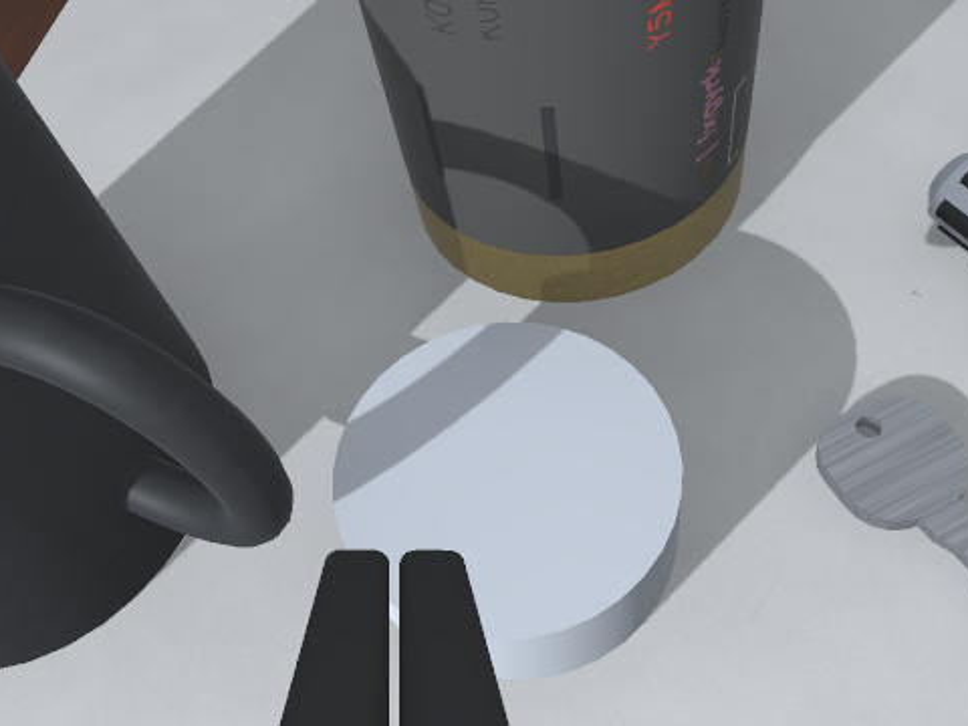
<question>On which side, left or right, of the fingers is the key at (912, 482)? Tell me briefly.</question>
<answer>Should be right.</answer>
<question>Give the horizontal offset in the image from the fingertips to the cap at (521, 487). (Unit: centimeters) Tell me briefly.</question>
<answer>Best guess: 1.9 centimeters right.</answer>
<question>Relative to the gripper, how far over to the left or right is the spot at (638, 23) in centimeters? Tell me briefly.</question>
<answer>I'd say 3.3 centimeters right.</answer>
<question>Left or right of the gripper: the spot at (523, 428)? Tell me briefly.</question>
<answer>Confirmed: right.</answer>
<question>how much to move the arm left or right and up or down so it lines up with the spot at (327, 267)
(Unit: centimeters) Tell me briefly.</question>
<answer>Just 1.4 centimeters left and 0.3 centimeters up.</answer>
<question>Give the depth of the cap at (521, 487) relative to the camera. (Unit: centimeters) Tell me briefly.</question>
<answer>I'd say 15.6 centimeters.</answer>
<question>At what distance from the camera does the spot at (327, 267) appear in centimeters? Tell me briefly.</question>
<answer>Approximately 21.6 centimeters.</answer>
